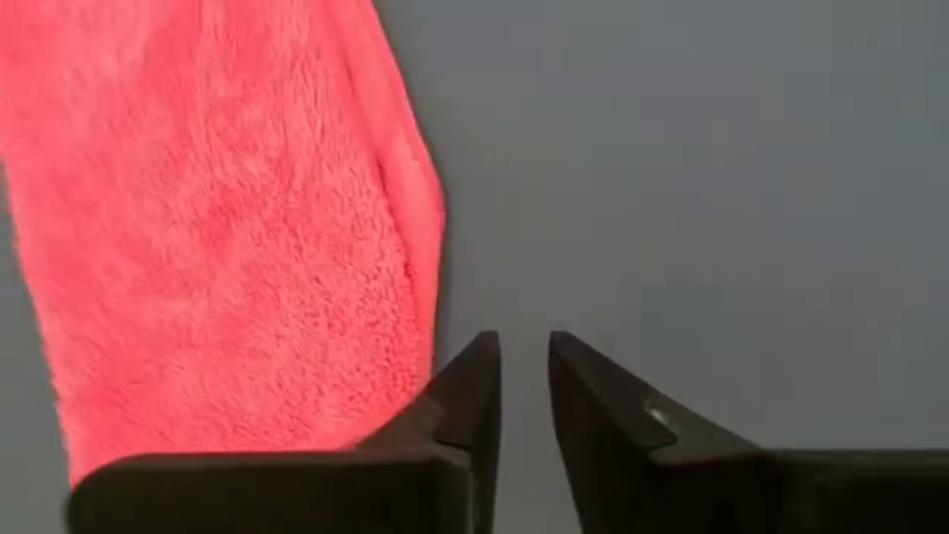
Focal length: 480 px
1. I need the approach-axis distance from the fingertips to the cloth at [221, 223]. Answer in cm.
7.0 cm
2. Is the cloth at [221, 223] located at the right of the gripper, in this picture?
no
